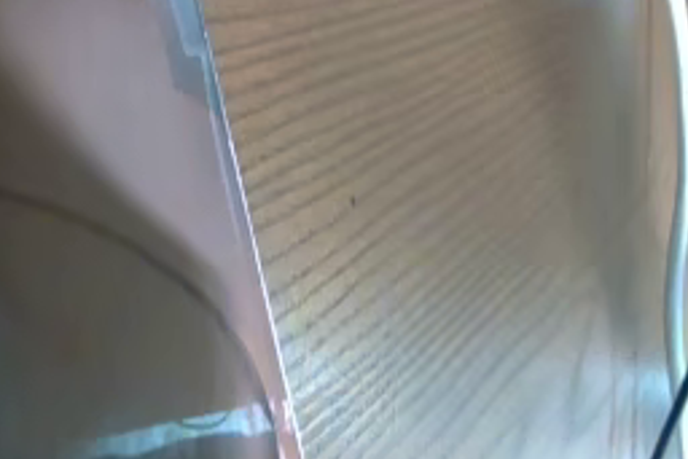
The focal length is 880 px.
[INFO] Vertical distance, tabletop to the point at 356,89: 0.0 cm
